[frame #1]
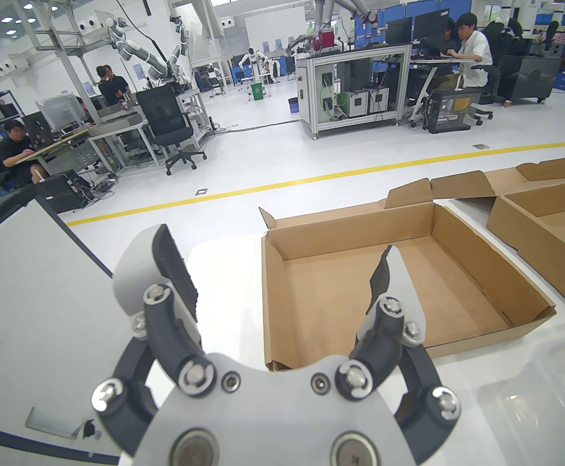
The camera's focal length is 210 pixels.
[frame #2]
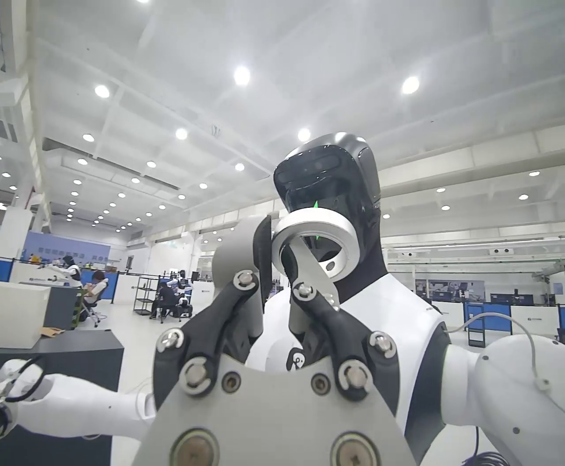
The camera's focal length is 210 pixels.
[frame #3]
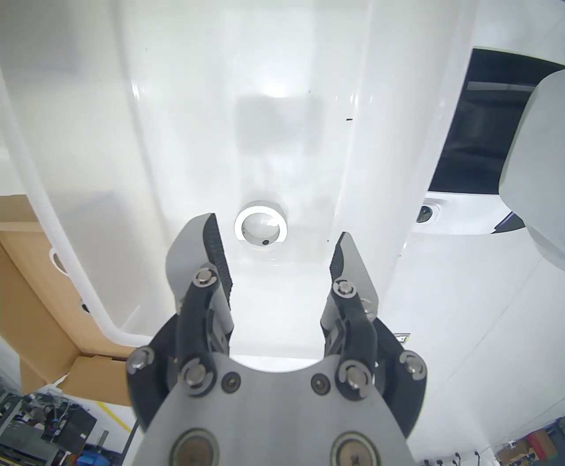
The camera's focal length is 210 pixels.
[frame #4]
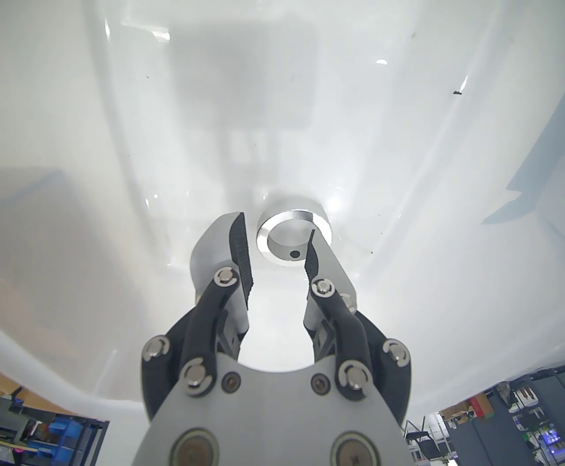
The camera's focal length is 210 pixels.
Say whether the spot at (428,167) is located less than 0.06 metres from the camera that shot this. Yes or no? no
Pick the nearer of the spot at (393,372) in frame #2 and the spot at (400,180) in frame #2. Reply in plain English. Between the spot at (393,372) in frame #2 and the spot at (400,180) in frame #2, the one closer to the camera is the spot at (393,372) in frame #2.
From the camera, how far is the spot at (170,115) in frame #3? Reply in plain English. The estimated depth of the spot at (170,115) in frame #3 from the camera is 0.17 metres.
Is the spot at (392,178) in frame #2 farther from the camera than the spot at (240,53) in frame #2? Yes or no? yes
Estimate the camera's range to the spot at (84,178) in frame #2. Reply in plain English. The distance between the lens and the spot at (84,178) in frame #2 is 5.93 metres.
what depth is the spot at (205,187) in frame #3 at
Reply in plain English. The spot at (205,187) in frame #3 lies at roughly 0.19 metres from the camera.
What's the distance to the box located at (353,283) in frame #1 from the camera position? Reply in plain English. The box located at (353,283) in frame #1 sits 0.35 metres from the camera.
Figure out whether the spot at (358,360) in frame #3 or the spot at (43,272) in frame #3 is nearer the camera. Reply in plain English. For the spot at (43,272) in frame #3 versus the spot at (358,360) in frame #3, closer to the camera is the spot at (358,360) in frame #3.
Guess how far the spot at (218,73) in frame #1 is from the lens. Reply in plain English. As far as I can tell, the spot at (218,73) in frame #1 is 5.74 metres from the camera.
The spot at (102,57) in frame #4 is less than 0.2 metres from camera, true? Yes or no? yes
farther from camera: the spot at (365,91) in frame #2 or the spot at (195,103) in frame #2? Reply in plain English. Seen from the camera, of the spot at (365,91) in frame #2 and the spot at (195,103) in frame #2 the further one is the spot at (195,103) in frame #2.
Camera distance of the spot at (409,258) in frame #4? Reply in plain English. The spot at (409,258) in frame #4 is at a depth of 0.18 metres.
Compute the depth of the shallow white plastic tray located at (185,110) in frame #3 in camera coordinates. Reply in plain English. The photo places the shallow white plastic tray located at (185,110) in frame #3 at a depth of 0.16 metres.
